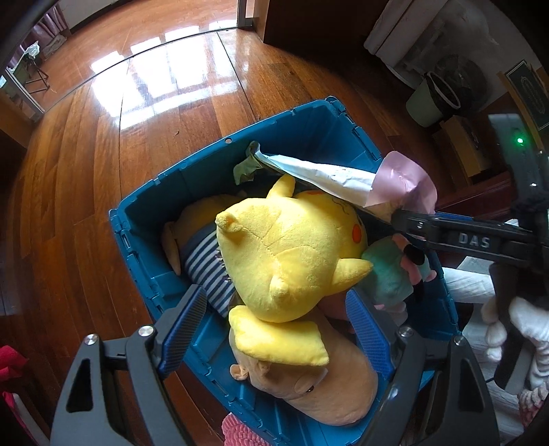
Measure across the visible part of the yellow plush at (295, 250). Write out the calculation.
Physical size ~ 12.9 cm
Edge pixels: (265, 198), (322, 297)
Size in the image = sqrt((322 - 265)**2 + (297 - 198)**2) = 114 px
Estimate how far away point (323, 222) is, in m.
0.245
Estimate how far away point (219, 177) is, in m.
0.328
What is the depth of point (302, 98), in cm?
65.9
